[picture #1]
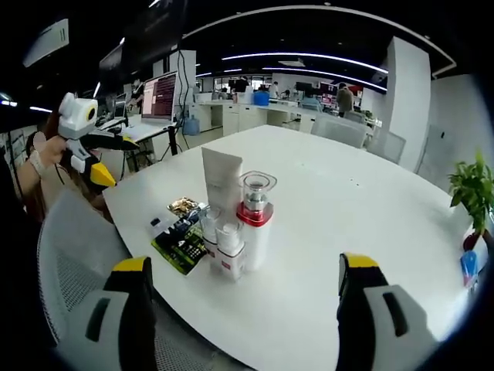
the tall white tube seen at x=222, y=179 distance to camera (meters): 0.189
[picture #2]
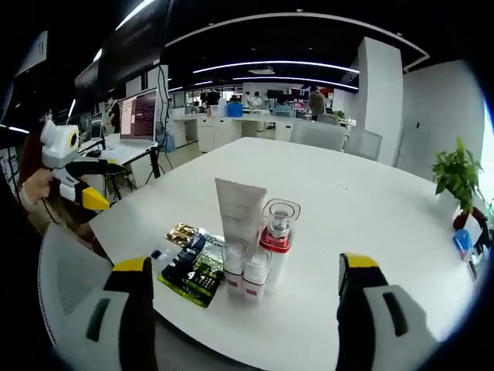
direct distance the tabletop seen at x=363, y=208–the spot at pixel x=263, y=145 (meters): 0.742
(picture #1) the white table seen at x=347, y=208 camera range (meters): 0.376
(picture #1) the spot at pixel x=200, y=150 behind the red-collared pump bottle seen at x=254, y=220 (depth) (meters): 0.527
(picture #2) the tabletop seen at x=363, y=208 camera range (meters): 0.416
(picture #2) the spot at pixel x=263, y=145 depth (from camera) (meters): 1.025
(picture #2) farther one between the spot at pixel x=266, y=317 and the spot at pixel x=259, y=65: spot at pixel x=259, y=65
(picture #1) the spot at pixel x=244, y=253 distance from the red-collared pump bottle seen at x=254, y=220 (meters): 0.059
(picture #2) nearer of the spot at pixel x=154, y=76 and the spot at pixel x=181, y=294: spot at pixel x=181, y=294
